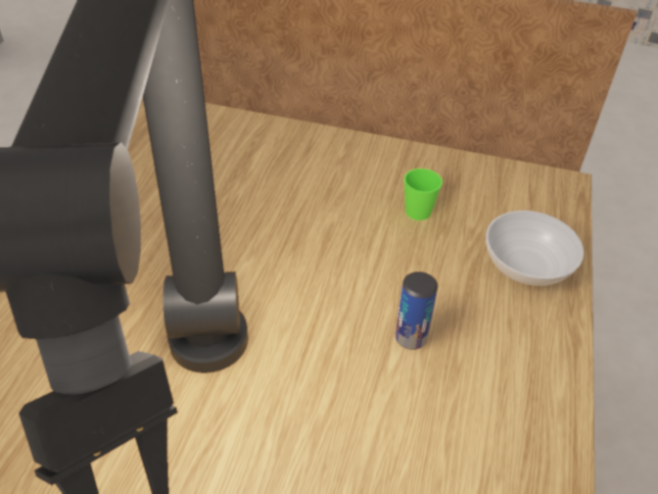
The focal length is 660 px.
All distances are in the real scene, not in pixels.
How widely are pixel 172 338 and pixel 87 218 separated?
64.6 centimetres

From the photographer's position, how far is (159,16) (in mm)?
593

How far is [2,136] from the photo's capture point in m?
2.625

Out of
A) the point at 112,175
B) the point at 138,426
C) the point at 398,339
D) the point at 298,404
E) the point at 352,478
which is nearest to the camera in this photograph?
the point at 112,175

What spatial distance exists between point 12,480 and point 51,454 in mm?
548

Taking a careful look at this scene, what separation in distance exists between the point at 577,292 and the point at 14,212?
97.8 centimetres

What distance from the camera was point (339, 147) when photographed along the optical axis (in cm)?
143.0

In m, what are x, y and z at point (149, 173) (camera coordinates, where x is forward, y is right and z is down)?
(1.352, -0.362, -0.147)

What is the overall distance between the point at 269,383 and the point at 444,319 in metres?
0.309

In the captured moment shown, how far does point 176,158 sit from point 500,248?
643 mm

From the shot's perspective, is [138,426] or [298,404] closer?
[138,426]

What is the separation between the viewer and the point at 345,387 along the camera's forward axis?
3.281 ft

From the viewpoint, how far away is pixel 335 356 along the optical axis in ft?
3.415

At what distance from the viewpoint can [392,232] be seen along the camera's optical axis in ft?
4.080

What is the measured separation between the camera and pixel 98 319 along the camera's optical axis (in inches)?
16.96

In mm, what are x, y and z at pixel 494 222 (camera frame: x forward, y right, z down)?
(1188, 301, -43)

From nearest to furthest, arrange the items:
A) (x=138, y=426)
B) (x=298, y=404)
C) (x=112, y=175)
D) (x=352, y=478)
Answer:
(x=112, y=175) < (x=138, y=426) < (x=352, y=478) < (x=298, y=404)

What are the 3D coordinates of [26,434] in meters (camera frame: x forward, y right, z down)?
(0.444, -0.198, 0.123)

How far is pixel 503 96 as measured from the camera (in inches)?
59.93

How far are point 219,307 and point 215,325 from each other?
0.030 metres

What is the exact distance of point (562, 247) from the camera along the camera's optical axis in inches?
46.72
